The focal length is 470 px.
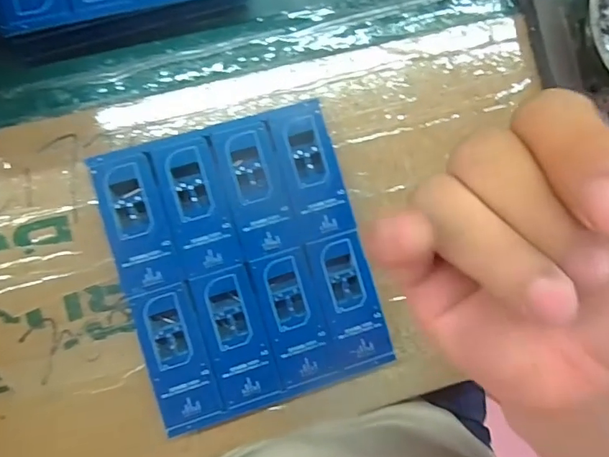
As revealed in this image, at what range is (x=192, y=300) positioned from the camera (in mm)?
319

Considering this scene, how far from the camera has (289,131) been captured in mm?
329

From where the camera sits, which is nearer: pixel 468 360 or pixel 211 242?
pixel 468 360

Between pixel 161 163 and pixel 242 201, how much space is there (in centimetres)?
6.0

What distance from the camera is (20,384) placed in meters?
0.318

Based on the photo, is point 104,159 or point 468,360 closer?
point 468,360

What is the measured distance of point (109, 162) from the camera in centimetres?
31.4

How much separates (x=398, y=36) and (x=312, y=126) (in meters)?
0.107

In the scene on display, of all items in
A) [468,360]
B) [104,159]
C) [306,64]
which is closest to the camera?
[468,360]

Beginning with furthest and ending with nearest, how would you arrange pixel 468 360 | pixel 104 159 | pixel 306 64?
1. pixel 306 64
2. pixel 104 159
3. pixel 468 360

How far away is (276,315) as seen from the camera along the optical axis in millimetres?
326

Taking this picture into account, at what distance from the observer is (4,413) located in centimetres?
31.8

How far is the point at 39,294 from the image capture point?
324 millimetres

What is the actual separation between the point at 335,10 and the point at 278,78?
0.070 meters

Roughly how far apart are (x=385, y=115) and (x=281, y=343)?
0.183 meters

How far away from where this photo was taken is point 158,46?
0.341 metres

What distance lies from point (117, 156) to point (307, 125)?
0.426ft

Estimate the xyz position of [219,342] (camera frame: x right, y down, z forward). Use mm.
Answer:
(-58, 77, 320)

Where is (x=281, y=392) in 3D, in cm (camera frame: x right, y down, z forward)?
(-1.6, 11.3, 32.6)

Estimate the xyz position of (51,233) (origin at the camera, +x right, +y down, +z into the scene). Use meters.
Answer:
(-0.172, 0.004, 0.322)

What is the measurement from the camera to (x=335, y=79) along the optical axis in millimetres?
352

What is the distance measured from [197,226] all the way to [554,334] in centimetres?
22.7
